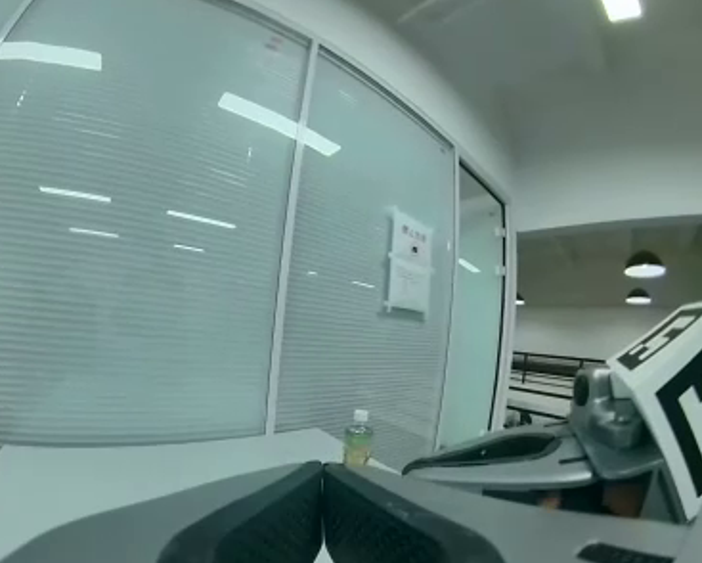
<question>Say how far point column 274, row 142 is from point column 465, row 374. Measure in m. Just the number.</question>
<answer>1.673</answer>
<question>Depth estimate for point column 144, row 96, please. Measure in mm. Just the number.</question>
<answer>665</answer>
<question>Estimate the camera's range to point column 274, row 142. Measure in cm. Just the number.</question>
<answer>95.1</answer>
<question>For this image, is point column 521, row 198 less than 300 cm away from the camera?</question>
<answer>yep</answer>
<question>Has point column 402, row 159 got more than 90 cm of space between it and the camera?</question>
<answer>yep</answer>
